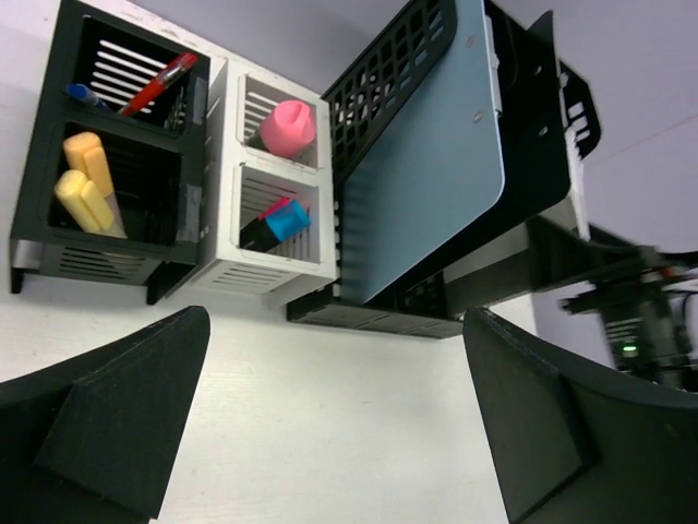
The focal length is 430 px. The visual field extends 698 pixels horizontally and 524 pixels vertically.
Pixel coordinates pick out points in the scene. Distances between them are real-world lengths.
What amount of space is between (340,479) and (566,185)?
1.195ft

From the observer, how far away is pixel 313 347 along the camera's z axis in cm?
48.2

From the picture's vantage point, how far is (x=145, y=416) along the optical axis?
0.10 metres

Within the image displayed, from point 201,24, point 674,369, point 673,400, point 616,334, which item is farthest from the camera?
point 201,24

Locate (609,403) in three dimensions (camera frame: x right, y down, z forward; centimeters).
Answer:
(4.0, 2.1, 6.6)

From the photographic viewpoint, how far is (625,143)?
2.427ft

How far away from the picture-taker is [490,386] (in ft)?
0.40

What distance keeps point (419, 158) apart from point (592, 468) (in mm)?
296

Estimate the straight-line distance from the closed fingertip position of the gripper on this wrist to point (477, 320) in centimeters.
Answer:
4.8

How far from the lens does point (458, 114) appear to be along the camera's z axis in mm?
303

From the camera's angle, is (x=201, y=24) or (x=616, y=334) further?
(x=201, y=24)

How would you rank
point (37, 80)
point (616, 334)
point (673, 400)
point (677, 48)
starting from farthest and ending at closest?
1. point (677, 48)
2. point (37, 80)
3. point (616, 334)
4. point (673, 400)

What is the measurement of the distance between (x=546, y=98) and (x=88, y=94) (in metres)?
0.33

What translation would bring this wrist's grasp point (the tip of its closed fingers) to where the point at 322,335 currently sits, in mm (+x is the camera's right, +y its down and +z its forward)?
(-29, 62, 345)

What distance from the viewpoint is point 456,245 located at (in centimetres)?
35.3

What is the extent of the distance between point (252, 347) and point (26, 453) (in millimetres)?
379

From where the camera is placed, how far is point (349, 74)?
1.501 feet

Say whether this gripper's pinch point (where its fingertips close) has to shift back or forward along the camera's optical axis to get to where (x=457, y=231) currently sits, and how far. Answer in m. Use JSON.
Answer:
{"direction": "forward", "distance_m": 0.134}

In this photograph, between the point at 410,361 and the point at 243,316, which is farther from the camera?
the point at 410,361

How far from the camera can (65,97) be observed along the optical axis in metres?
0.27

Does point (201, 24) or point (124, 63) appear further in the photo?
point (201, 24)

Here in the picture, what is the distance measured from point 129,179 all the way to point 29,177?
0.308ft

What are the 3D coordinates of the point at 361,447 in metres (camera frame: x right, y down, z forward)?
(0.011, 0.203, 0.480)

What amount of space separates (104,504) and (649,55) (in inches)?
28.83

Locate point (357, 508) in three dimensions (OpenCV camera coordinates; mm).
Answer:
(5, 258, 454)

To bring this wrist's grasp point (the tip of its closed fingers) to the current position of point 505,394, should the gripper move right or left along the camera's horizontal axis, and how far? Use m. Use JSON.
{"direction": "right", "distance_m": 0.046}

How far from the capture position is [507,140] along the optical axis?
34.6 centimetres
